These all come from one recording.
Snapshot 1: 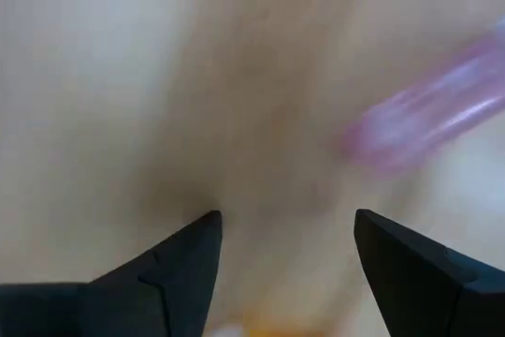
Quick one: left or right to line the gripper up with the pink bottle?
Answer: right
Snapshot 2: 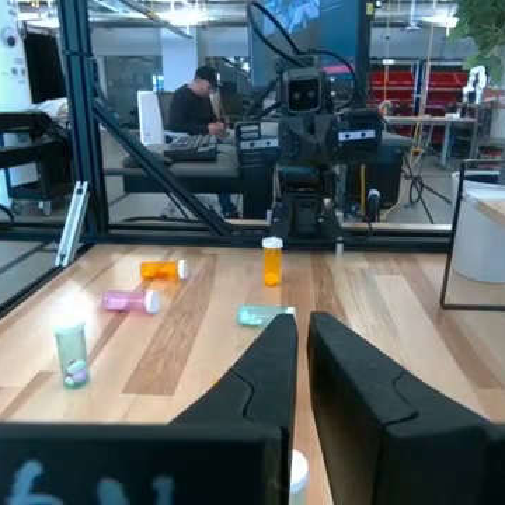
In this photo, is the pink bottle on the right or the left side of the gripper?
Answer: left
